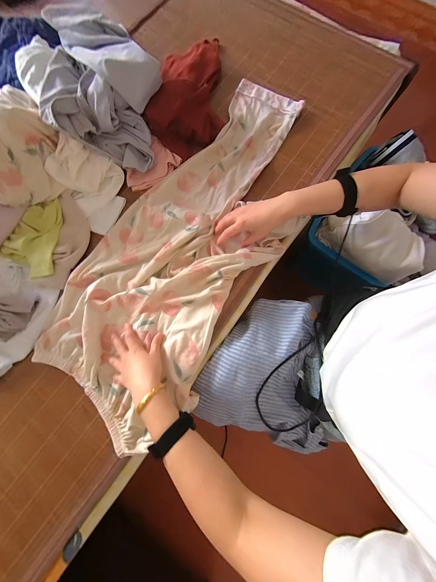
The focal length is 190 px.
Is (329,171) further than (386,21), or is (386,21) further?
(386,21)

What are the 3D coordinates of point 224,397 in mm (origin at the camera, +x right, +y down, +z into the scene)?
(14, 225, 407)

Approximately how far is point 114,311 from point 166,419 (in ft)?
0.838

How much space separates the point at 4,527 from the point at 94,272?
0.522 meters

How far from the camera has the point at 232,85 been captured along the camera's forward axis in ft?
1.806

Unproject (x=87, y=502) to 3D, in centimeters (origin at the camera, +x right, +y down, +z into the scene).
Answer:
(-25.2, 41.1, 37.2)

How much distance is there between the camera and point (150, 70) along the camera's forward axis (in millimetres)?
403

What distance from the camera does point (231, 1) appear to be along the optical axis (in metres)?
0.573

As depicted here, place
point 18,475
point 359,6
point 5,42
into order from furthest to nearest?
point 359,6 > point 5,42 > point 18,475

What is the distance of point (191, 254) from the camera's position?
1.444ft

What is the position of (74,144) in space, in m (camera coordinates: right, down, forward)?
(-0.314, -0.318, 0.415)

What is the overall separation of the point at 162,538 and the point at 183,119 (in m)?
1.424

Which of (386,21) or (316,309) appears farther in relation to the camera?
(386,21)

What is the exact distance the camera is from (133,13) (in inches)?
27.24

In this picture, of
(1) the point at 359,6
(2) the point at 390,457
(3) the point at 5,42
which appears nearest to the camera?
(2) the point at 390,457

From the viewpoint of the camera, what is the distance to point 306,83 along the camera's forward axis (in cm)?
53.6

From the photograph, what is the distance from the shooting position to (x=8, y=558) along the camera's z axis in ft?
1.165

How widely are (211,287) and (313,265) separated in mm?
721

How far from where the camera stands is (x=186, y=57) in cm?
51.0

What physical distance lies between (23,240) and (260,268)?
1.762ft

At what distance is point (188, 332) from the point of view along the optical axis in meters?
0.415

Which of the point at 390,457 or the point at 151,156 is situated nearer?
the point at 390,457

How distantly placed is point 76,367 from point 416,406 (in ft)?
1.800
